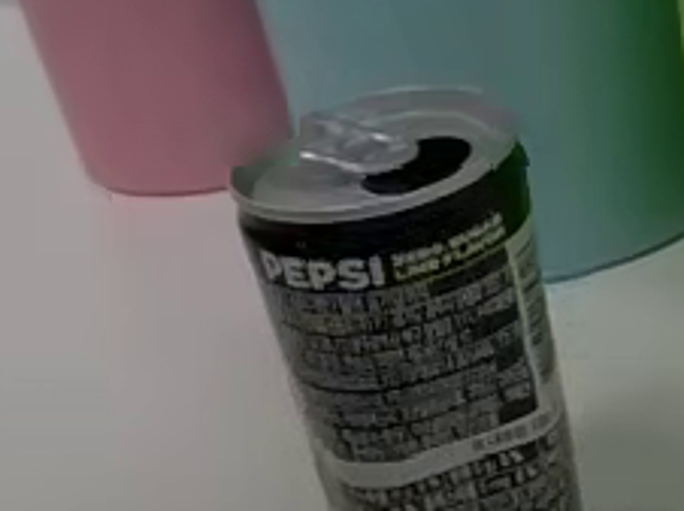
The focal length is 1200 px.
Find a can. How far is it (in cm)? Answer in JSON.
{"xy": [401, 282], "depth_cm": 19.4}
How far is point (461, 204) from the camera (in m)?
0.19
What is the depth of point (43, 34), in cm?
47.8
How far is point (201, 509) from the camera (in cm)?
30.9
